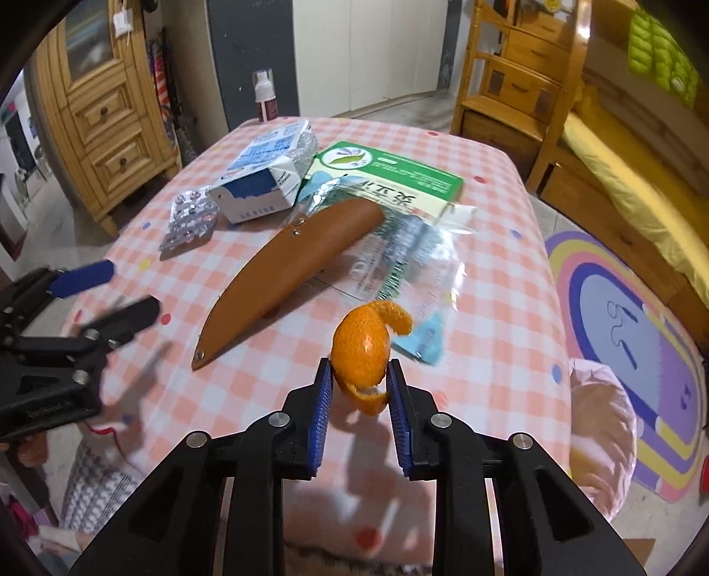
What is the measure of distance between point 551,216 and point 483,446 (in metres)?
1.251

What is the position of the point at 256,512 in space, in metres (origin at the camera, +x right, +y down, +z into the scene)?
(-0.022, 0.045, 0.042)

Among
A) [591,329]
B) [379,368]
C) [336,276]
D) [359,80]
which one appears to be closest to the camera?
[379,368]

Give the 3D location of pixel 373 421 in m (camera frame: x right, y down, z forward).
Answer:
(0.008, 0.063, 0.133)

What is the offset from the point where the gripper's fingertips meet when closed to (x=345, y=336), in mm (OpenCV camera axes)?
(-7, -21, -13)

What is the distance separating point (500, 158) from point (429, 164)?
13.6cm

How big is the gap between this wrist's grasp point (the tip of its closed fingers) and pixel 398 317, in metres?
0.034

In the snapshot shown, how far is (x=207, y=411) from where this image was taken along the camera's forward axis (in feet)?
0.426

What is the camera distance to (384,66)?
121.5 cm

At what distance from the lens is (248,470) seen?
5.4 cm

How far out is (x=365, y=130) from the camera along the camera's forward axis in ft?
1.073

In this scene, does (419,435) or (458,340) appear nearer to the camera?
(419,435)

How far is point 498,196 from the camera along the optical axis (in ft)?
0.823

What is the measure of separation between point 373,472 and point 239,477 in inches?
3.40

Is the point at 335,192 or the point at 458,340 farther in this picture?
the point at 335,192

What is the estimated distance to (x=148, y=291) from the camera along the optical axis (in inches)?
6.87

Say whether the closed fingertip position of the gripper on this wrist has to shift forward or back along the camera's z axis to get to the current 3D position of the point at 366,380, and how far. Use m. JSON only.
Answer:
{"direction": "back", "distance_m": 0.023}

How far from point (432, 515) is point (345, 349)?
0.098 metres

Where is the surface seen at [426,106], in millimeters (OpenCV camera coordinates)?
(515, -1466, 1624)

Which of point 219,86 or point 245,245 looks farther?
point 219,86

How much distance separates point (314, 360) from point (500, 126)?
4.472ft

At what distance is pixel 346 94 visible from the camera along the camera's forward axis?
3.916 feet

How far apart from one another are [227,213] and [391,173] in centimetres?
14.1

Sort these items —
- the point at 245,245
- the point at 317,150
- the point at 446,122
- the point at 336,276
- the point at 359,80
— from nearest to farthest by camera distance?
the point at 336,276 → the point at 245,245 → the point at 317,150 → the point at 359,80 → the point at 446,122

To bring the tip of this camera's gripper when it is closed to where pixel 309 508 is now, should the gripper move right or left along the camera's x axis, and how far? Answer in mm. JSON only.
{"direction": "left", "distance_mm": 25}

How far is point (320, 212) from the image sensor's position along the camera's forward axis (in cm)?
16.3

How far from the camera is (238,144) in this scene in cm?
31.5
